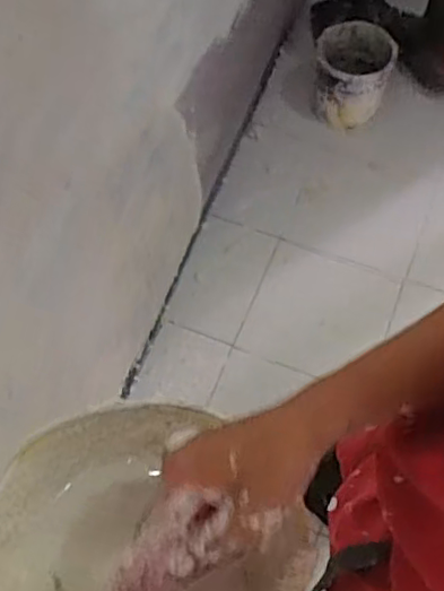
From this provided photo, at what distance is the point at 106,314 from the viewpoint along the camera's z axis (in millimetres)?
1223

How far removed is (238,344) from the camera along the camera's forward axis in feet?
4.938

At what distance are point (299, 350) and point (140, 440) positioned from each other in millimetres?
1035

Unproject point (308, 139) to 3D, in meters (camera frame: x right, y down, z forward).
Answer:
(0.219, -0.399, 1.738)

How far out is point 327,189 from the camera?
1.659 metres

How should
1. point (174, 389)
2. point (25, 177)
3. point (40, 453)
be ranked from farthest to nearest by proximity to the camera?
1. point (174, 389)
2. point (25, 177)
3. point (40, 453)

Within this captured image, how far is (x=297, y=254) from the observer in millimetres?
1571

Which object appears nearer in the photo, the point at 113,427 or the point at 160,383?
the point at 113,427

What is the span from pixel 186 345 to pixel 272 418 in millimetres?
1133

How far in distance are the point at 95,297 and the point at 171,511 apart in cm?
83.1

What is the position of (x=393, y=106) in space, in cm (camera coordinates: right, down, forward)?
(42.6, -47.2, 171.4)

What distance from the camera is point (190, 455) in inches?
14.35

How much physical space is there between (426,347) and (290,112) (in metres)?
1.450

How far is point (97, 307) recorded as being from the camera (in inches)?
46.68

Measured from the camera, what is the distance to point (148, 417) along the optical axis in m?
0.463

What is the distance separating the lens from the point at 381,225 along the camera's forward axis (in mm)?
1607

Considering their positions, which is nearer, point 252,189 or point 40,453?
point 40,453

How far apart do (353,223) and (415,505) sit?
1.291m

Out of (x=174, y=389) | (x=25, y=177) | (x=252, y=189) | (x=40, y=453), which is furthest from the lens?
(x=252, y=189)

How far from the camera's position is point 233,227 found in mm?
1617

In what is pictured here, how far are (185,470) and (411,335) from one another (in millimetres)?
154

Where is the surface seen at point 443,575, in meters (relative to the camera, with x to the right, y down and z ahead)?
(0.115, 0.147, 0.359)
